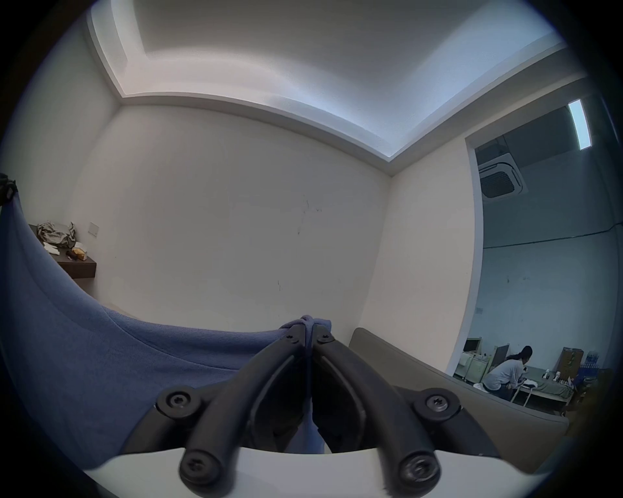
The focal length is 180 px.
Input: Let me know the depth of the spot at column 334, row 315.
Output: Depth: 51.6in.
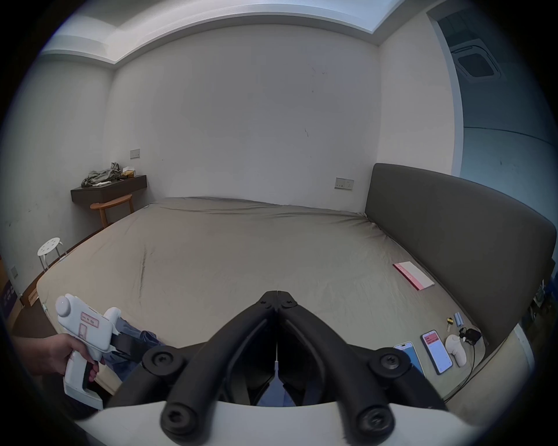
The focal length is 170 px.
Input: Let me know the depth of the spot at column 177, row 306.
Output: Depth: 15.7in.
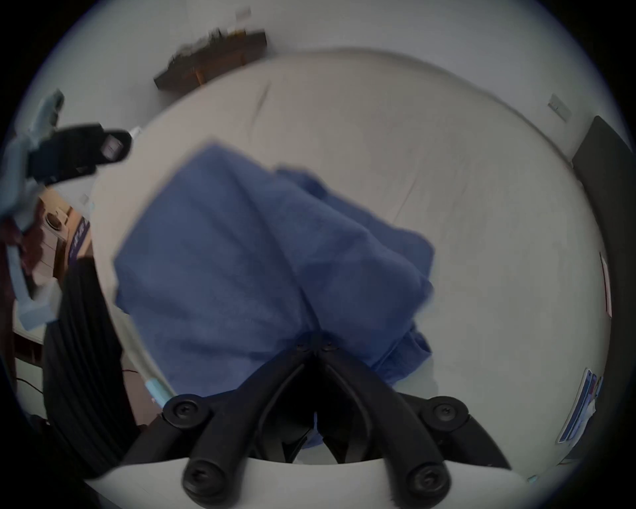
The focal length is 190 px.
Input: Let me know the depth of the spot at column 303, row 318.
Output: Depth: 4.4in.
